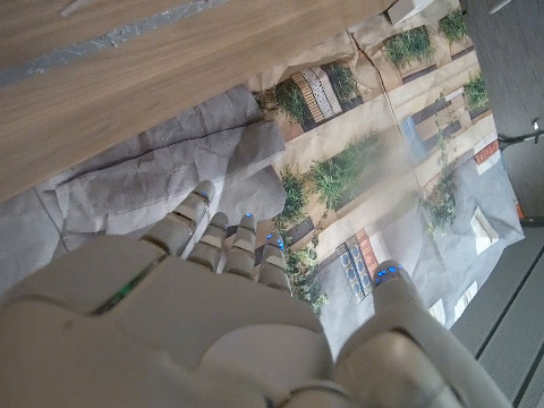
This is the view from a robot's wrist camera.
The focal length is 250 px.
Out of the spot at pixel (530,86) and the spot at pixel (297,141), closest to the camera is the spot at pixel (297,141).
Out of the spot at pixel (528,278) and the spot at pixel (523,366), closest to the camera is the spot at pixel (523,366).
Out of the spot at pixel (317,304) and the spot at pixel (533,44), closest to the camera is the spot at pixel (317,304).
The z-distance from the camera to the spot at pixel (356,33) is 0.71 metres.
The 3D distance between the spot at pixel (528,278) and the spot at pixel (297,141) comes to 1.89 metres.
